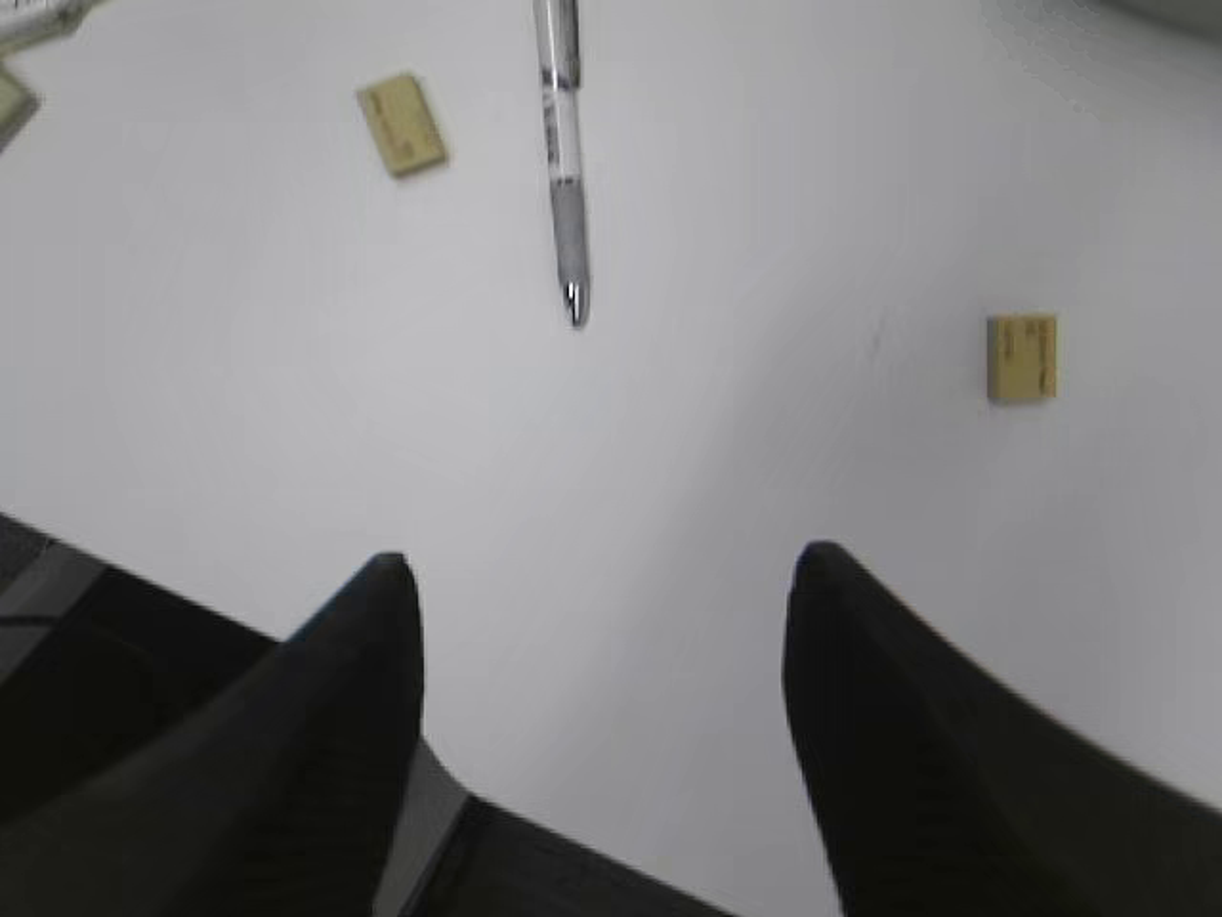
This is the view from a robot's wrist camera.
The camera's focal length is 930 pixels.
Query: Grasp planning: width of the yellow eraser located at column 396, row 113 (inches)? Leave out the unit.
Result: 0.8
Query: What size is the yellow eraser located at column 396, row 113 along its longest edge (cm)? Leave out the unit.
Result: 3.1
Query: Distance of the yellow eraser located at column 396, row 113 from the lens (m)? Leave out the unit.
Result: 0.328
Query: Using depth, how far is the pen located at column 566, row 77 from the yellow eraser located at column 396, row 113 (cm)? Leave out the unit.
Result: 6.1
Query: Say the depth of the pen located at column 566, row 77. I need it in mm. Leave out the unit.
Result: 328
